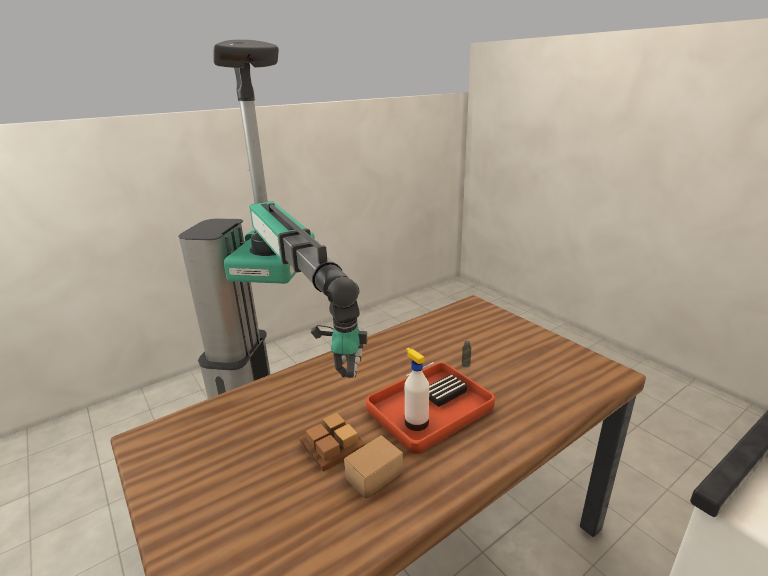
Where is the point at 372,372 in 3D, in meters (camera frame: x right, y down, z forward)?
(-0.041, 0.303, 1.659)

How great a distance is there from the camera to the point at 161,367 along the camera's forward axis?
2.96 m

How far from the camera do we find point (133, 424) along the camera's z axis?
2624 millimetres

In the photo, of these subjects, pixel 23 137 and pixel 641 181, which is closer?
pixel 23 137

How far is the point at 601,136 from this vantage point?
2.92 meters

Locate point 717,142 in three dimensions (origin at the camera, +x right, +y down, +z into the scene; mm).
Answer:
(1754, -765, 2430)

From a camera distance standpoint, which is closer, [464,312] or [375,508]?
[375,508]

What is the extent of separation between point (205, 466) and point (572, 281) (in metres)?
2.87

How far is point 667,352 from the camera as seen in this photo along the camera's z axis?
295.2 centimetres

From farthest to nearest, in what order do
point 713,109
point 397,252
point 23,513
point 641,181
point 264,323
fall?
point 397,252
point 264,323
point 641,181
point 713,109
point 23,513

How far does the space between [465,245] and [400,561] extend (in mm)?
3382

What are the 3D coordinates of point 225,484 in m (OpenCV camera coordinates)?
(-0.420, 0.520, 1.223)

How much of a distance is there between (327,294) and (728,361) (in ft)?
8.80

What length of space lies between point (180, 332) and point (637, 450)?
271.5cm

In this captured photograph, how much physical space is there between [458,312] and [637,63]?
1878 millimetres

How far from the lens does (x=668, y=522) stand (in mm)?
1974

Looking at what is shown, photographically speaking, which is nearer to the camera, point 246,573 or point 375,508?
point 246,573

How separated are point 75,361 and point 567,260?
324.8 centimetres

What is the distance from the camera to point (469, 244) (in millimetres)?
4151

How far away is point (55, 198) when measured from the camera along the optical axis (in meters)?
2.34

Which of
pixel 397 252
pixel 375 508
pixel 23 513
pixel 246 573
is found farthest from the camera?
pixel 397 252

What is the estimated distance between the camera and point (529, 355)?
173.0 cm

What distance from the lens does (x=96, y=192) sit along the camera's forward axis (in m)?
2.44
